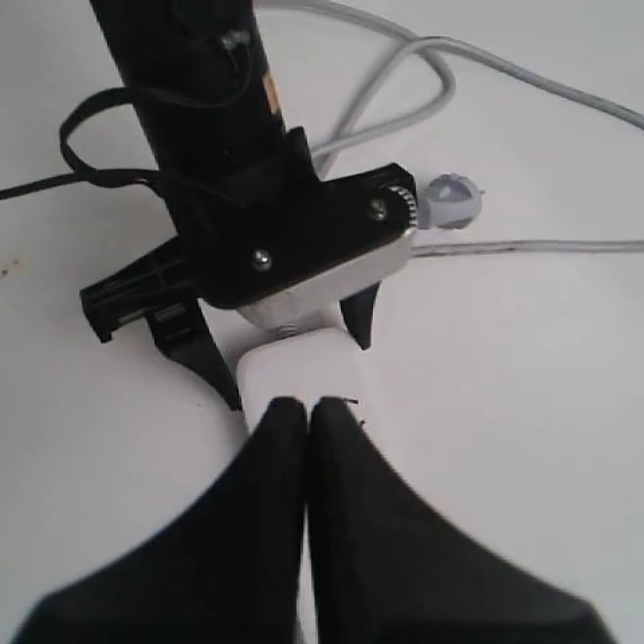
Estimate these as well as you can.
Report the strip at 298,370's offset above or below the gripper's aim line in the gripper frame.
8.8 centimeters down

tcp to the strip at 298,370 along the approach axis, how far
Approx. 21.3 centimeters

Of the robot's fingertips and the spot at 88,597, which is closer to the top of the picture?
The robot's fingertips

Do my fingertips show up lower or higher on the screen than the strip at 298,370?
Lower

